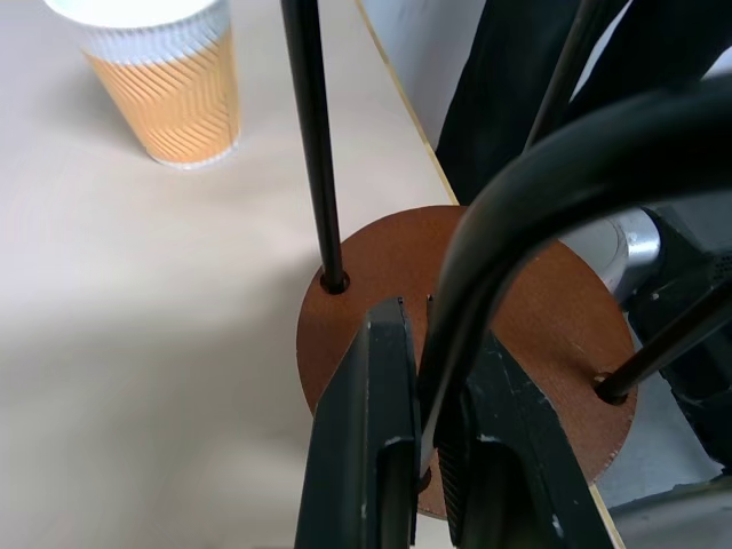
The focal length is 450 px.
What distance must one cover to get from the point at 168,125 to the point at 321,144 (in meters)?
0.166

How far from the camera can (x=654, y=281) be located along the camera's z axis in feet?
1.073

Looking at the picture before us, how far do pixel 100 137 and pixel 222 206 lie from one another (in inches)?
3.61

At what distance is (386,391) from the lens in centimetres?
6.5

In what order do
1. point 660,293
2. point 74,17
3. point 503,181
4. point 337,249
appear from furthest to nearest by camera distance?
point 660,293 > point 74,17 > point 337,249 > point 503,181

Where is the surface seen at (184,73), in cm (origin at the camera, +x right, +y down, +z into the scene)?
(-8.2, -9.1, 20.0)

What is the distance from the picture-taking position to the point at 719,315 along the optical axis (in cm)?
8.5

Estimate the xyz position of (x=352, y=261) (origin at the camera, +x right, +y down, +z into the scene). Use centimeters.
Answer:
(-0.5, -0.5, 14.5)

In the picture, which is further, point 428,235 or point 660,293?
point 660,293

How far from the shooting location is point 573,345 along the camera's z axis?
12.3cm

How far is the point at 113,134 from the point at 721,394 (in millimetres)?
415

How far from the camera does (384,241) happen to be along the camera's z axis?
0.149 metres

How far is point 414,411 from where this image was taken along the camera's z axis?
0.207 ft

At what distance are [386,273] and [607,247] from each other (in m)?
0.270

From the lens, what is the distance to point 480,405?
64 millimetres

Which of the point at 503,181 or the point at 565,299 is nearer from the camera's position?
the point at 503,181

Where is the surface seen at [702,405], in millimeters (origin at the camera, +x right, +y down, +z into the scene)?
(232, 90, 307)

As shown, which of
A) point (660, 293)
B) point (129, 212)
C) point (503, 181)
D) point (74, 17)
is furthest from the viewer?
point (660, 293)

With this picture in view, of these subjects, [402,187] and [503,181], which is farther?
[402,187]

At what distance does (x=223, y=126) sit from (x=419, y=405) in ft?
0.719

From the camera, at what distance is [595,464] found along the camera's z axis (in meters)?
0.109

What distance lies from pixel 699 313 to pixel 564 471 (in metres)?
0.055

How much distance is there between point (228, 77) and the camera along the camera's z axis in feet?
0.726
